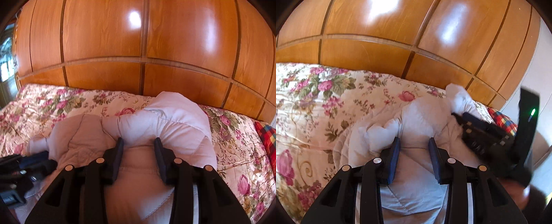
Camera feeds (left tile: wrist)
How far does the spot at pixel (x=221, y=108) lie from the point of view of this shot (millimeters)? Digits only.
401
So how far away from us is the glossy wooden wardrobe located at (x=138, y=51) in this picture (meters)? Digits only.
0.346
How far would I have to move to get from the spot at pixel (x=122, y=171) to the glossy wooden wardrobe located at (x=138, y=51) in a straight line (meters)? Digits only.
0.388
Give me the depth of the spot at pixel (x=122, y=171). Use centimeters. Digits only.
8.3
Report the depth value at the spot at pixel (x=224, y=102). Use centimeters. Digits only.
38.1
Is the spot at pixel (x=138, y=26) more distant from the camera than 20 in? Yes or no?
No.
